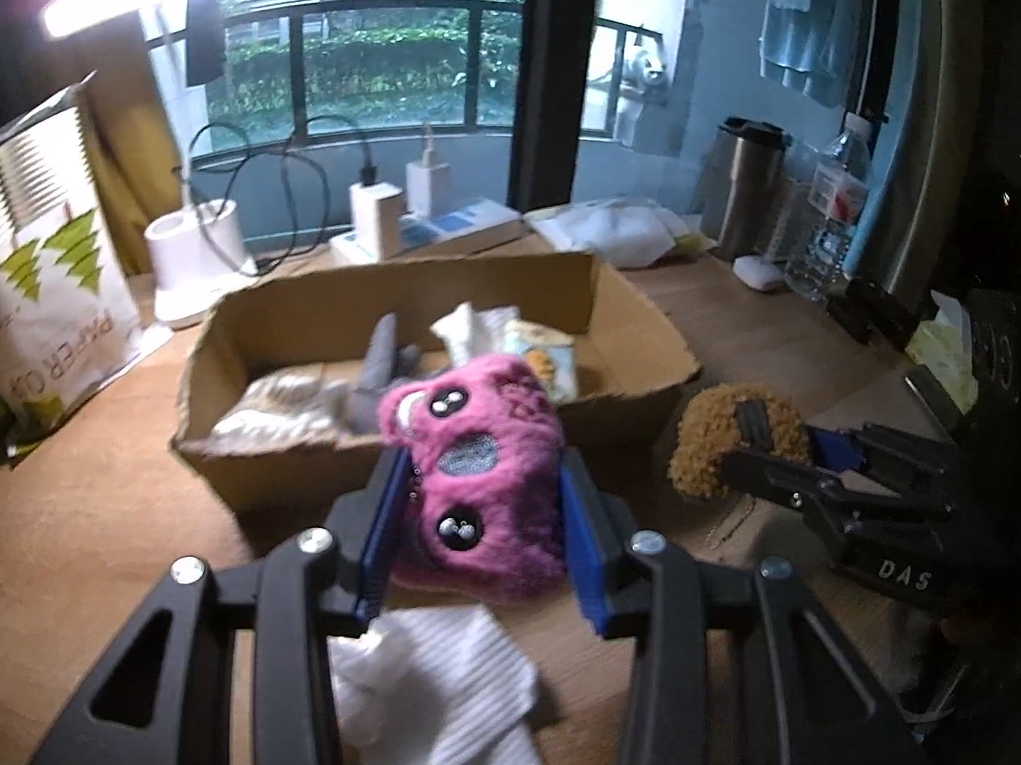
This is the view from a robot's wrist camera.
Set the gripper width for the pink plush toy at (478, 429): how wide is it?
0.038 m
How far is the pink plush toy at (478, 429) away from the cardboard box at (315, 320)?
0.193 m
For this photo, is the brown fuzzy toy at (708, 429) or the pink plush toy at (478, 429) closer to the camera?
the pink plush toy
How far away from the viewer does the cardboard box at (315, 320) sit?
0.271 m
